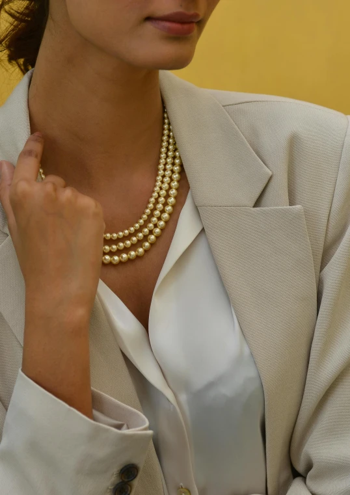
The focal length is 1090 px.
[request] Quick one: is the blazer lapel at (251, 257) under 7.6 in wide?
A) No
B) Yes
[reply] B
